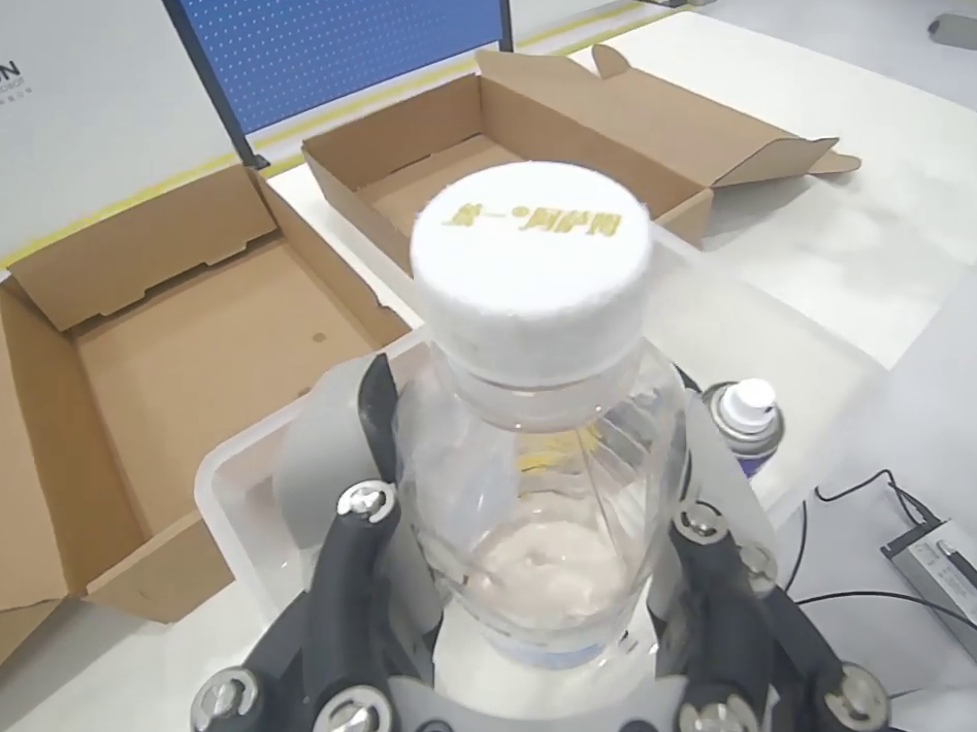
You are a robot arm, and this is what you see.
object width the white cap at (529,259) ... 0.035 metres
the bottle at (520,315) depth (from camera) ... 0.070 metres
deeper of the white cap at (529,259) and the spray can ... The spray can
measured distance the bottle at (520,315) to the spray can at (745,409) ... 0.177 metres
